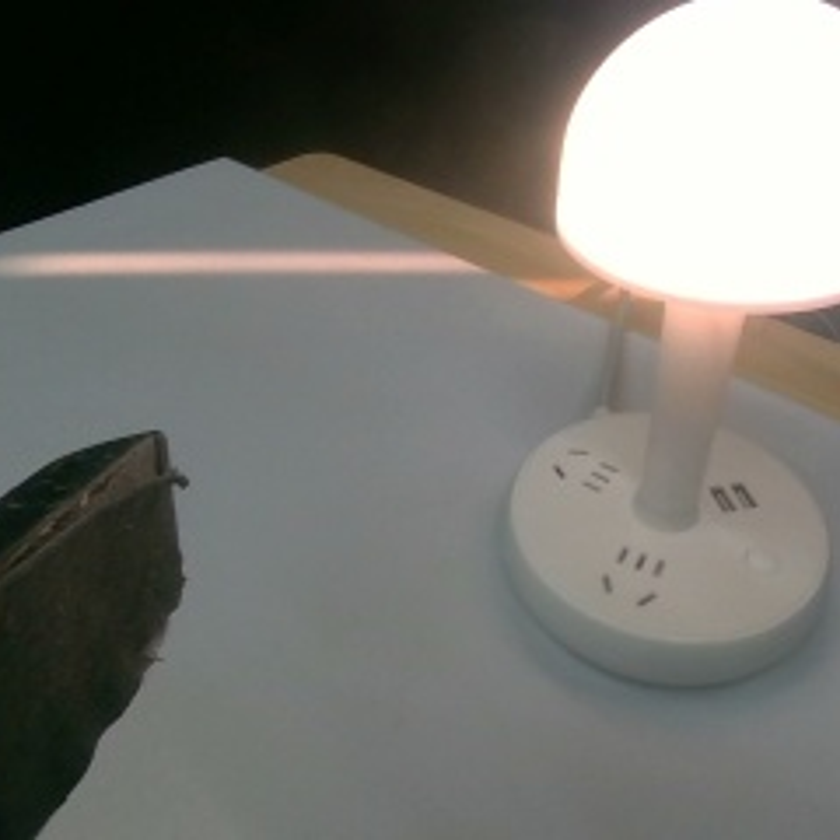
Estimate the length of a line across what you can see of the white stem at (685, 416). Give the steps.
True size ≈ 2.0 cm
Endpoints: (656, 410), (718, 423)
Size in pixels = √((718 − 656)² + (423 − 410)²) = 63 px
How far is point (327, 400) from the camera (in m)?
0.382
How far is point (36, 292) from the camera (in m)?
0.467
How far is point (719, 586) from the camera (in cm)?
25.5
